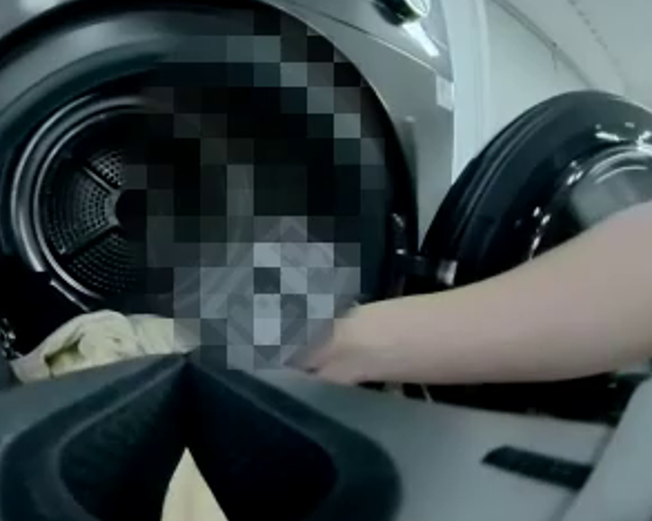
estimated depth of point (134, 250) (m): 0.628
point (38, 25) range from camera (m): 0.125
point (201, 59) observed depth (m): 0.213
